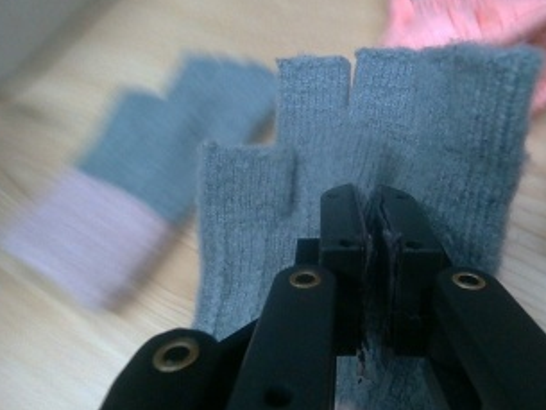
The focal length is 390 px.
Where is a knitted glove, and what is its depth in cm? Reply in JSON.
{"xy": [90, 235], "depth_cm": 18.4}
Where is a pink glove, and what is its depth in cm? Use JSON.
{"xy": [539, 17], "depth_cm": 15.3}
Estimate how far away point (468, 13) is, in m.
0.17
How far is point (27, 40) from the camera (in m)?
0.28
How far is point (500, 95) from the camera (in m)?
0.09
